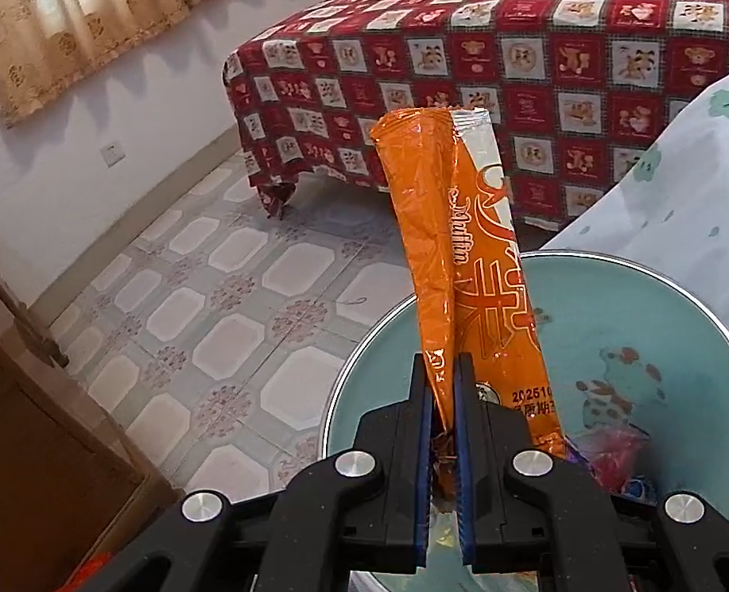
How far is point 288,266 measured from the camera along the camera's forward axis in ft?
4.607

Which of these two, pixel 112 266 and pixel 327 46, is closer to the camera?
pixel 327 46

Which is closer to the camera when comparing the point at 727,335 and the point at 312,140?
the point at 727,335

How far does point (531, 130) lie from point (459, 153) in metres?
0.728

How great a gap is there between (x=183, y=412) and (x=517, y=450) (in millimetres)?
1195

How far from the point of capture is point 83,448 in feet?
2.468

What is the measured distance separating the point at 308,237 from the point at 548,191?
2.580 ft

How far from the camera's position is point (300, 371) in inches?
43.86

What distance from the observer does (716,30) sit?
1.521 feet

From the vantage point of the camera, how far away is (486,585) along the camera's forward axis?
0.263m

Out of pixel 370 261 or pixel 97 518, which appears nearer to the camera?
pixel 97 518

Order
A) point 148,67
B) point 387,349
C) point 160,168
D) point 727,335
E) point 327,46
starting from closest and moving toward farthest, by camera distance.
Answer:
point 727,335 → point 387,349 → point 327,46 → point 148,67 → point 160,168

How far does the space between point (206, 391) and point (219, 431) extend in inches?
5.48

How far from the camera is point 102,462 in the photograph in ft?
2.587

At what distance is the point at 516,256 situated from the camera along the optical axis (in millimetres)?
140

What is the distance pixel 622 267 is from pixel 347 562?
241 mm

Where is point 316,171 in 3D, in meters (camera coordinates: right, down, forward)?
(-0.139, -0.347, 1.351)

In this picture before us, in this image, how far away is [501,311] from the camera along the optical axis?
0.132m

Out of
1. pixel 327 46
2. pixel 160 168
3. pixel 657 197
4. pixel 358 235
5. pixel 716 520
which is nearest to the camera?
pixel 716 520

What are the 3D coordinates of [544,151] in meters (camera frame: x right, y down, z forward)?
(0.323, -0.262, 0.822)

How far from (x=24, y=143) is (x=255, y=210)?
96.5 centimetres

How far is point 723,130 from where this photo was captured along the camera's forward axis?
28.2 cm

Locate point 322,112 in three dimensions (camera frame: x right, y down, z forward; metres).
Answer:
(-0.111, -0.438, 1.127)
